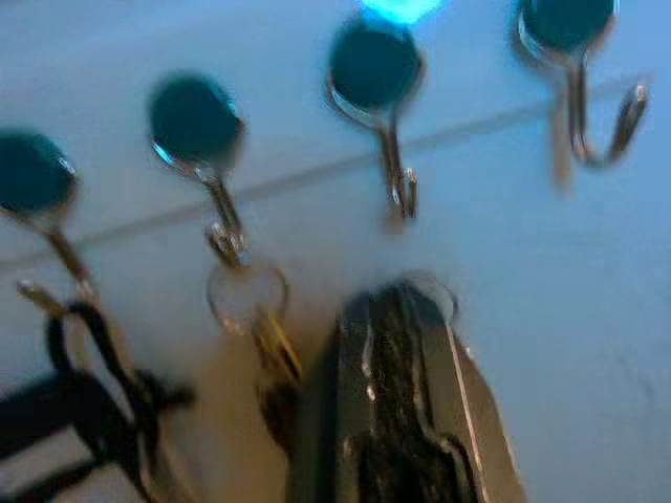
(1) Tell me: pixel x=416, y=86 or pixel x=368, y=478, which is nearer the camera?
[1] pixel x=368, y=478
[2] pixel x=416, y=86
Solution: [1]
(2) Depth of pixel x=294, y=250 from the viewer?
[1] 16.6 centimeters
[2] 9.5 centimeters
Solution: [2]
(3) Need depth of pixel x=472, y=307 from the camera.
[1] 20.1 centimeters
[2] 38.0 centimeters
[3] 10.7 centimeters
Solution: [3]
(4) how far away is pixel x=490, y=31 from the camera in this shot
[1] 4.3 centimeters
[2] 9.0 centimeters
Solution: [2]
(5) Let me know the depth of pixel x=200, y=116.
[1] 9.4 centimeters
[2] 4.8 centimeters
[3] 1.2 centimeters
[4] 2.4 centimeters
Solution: [1]
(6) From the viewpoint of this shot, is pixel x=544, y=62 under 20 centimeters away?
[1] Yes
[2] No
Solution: [1]
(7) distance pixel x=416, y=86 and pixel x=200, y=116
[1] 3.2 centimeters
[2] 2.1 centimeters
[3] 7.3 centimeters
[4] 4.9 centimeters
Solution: [4]
